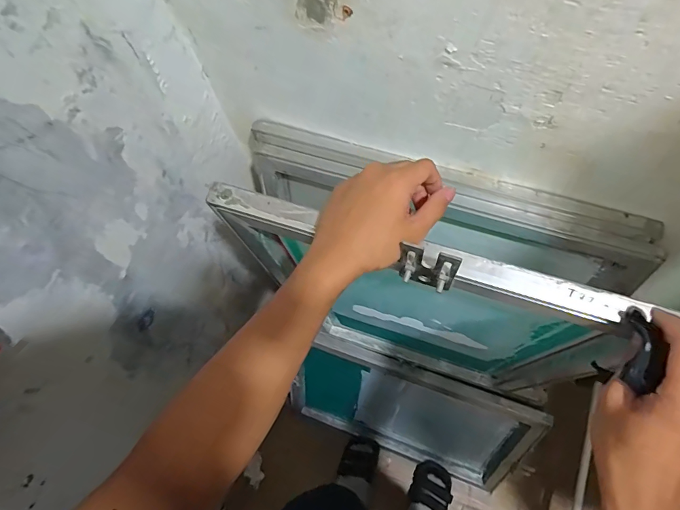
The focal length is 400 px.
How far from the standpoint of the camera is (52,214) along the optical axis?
492 millimetres

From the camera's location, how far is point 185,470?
12.14 inches

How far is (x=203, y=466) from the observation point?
1.030 ft

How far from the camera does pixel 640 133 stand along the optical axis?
1.445ft

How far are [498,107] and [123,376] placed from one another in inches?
26.82

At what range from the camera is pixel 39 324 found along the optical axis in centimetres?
51.5

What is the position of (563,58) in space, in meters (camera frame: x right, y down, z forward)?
(0.236, -0.206, 0.395)

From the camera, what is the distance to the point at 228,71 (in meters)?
0.664

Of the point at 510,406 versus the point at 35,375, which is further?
the point at 510,406

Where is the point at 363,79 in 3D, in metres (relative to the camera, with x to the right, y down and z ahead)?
(0.034, -0.241, 0.538)

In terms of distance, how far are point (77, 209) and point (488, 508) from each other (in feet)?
4.325

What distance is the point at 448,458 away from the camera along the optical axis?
1.212 m

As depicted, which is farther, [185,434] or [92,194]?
[92,194]

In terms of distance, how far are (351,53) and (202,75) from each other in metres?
0.277

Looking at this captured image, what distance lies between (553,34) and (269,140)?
18.90 inches

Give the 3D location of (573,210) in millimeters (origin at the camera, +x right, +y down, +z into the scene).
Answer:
(361, -68, 582)

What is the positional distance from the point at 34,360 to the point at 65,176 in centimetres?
22.5

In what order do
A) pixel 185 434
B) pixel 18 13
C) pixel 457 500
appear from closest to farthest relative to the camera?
pixel 185 434, pixel 18 13, pixel 457 500

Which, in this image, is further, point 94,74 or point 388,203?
point 94,74

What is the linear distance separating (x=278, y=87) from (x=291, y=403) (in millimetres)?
1000

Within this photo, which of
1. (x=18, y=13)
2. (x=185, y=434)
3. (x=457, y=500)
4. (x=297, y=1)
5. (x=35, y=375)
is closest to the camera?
(x=185, y=434)

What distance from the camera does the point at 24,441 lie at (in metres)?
0.547

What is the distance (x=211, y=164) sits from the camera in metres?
0.749
